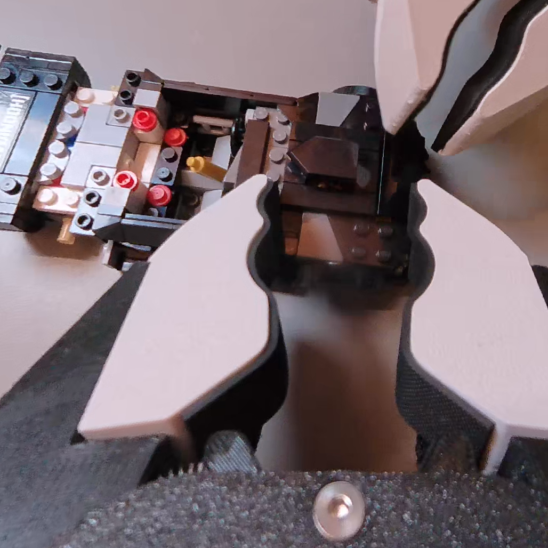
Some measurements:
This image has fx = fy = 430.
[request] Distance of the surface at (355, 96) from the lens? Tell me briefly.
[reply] The surface at (355, 96) is at a depth of 0.143 m.
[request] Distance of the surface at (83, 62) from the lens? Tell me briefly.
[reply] The surface at (83, 62) is at a depth of 0.192 m.
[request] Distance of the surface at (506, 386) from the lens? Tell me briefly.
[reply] The surface at (506, 386) is at a depth of 0.065 m.
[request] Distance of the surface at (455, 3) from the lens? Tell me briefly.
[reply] The surface at (455, 3) is at a depth of 0.091 m.
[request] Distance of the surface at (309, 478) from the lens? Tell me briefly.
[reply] The surface at (309, 478) is at a depth of 0.056 m.
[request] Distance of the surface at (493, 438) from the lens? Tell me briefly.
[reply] The surface at (493, 438) is at a depth of 0.061 m.
